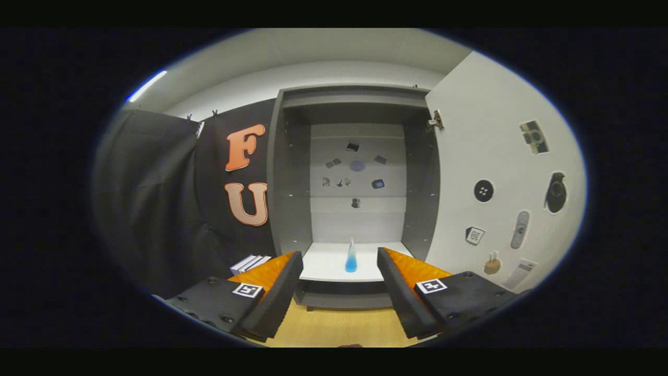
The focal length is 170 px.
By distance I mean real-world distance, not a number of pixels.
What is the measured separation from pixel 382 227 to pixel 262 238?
645mm

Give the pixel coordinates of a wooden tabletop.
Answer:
(339, 326)

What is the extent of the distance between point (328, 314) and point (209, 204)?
98.4 centimetres

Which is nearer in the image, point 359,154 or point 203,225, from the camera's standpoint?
point 359,154

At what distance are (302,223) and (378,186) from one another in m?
0.33

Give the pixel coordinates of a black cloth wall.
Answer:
(156, 209)

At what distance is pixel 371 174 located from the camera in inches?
25.20

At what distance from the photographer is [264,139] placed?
0.81 meters

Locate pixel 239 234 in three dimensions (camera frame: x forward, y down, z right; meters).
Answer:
(0.877, 0.269, -0.585)

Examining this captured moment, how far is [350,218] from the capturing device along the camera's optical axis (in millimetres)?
673

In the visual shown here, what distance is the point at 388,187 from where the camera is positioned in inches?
25.37

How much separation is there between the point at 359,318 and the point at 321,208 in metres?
0.52

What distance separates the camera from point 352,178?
0.65 m

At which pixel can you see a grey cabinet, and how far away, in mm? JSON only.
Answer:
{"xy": [292, 172], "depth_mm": 467}

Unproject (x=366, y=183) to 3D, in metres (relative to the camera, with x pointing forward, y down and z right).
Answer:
(0.647, -0.050, 0.110)

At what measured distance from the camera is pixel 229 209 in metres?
0.87

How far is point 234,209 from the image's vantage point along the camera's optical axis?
33.99 inches

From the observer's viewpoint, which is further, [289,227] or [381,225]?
[381,225]

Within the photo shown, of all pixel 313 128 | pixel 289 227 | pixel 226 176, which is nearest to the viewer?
pixel 289 227

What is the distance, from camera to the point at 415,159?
0.51m
